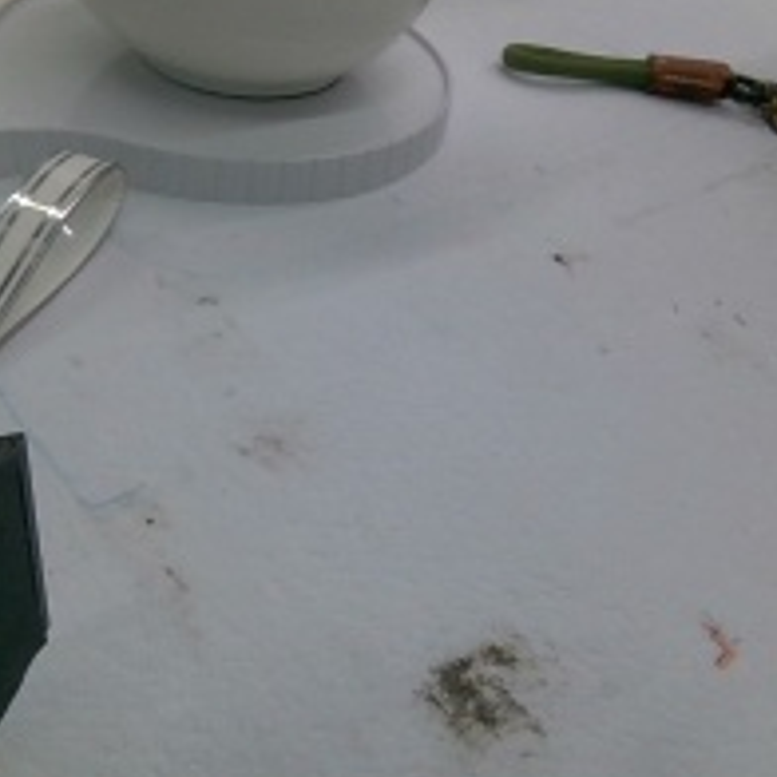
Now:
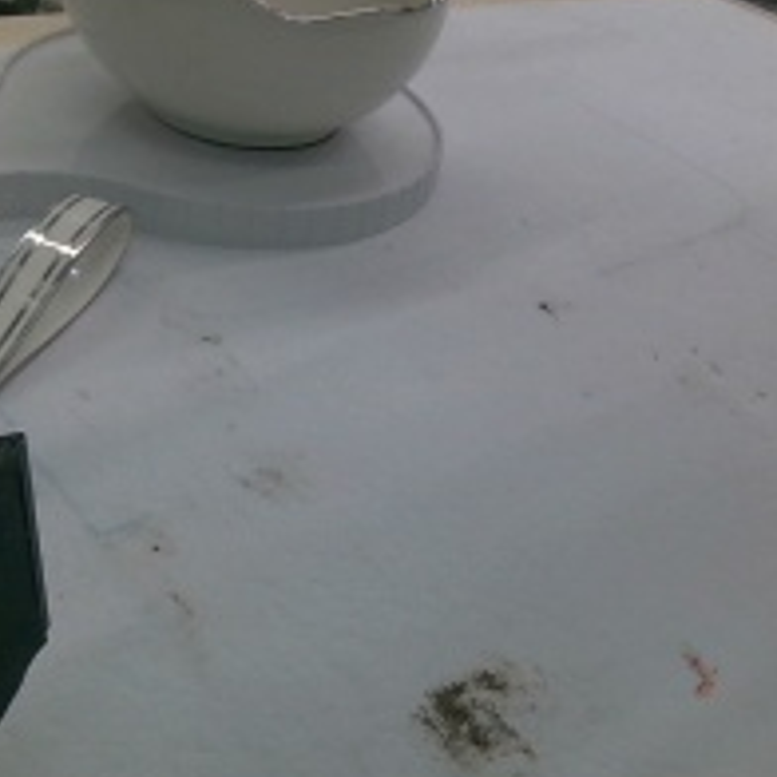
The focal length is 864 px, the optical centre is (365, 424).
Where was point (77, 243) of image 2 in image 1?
[65, 204]
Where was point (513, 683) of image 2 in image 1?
[522, 657]
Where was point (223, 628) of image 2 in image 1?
[219, 603]
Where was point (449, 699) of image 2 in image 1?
[455, 675]
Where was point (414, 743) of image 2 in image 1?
[417, 721]
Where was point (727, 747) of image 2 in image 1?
[748, 721]
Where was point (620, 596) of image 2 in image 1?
[636, 564]
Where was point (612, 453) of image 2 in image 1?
[629, 413]
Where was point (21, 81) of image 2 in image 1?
[11, 34]
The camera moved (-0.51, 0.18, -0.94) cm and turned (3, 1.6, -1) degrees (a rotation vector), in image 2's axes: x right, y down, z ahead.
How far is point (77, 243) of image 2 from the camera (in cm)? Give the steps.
Same point in image 1: (65, 204)
Lens distortion: small
With the camera's turn undone = (65, 204) rotated by (-3, -1.6, 1) degrees = (45, 244)
Disparity in x = 45 - 77 = -32 px
Pixels from centre = 45 - 365 = -320 px
Depth = (focal length × move right - pixels from centre × move ahead) / disparity = (864 × (-0.51) - (-320) × (-0.94)) / (-32) = (-440.64 - 300.8) / (-32) = -741.44 / (-32) = 23.2 cm
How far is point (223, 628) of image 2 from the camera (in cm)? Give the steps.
Same point in image 1: (219, 603)
Lens distortion: small
With the camera's turn undone = (219, 603) rotated by (-3, -1.6, 1) degrees = (189, 649)
Disparity in x = 189 - 223 = -34 px
Pixels from centre = 189 - 365 = -176 px
Depth = (focal length × move right - pixels from centre × move ahead) / disparity = (864 × (-0.51) - (-176) × (-0.94)) / (-34) = (-440.64 - 165.44) / (-34) = -606.08 / (-34) = 17.8 cm
